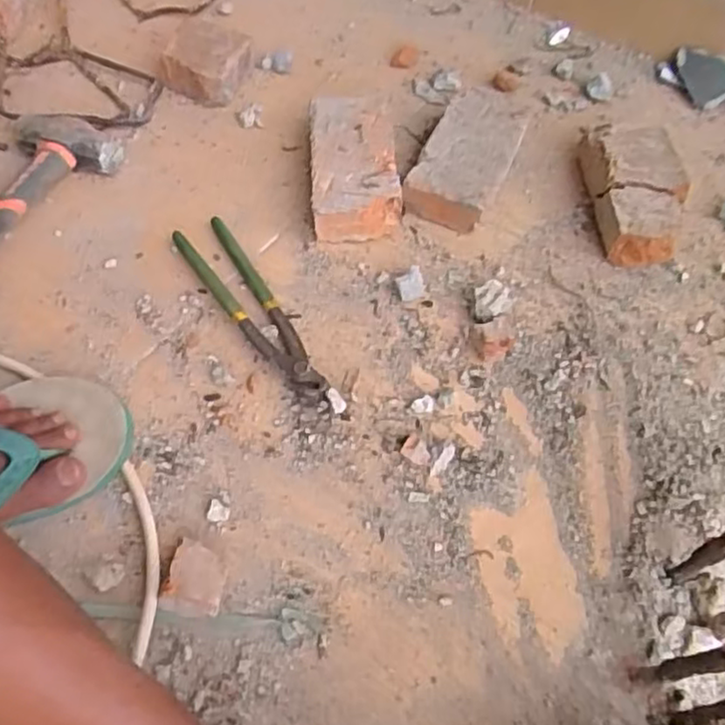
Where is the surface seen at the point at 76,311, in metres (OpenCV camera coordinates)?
(-0.251, -0.045, 0.595)

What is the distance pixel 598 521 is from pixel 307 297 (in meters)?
0.305

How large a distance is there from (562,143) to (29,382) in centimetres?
57.5

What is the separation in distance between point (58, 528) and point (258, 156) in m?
0.415

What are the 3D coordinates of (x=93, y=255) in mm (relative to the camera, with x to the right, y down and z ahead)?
(-246, -98, 622)

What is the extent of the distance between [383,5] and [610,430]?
0.612 m

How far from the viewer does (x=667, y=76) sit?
0.779m

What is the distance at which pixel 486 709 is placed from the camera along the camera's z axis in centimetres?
43.4

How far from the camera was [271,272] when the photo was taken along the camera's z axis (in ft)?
2.046

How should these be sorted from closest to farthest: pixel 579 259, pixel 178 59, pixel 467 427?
pixel 467 427, pixel 579 259, pixel 178 59

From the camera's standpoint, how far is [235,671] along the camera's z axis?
44.2 centimetres

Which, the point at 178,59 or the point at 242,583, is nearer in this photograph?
the point at 242,583

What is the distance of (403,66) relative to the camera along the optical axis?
0.790 metres

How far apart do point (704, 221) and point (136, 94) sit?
0.608 meters

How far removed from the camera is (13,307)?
0.597 m

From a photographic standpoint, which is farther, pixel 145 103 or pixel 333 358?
pixel 145 103

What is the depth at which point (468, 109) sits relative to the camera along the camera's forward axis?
0.691 m

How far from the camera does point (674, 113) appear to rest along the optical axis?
75.3 cm

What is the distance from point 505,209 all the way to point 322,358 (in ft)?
0.813

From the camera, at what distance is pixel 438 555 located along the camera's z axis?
0.488 m

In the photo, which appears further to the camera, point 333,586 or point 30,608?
point 333,586

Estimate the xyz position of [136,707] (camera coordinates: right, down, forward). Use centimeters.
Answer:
(-10.9, 16.7, 32.7)

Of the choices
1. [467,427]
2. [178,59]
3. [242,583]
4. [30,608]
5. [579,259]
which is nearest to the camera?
[30,608]
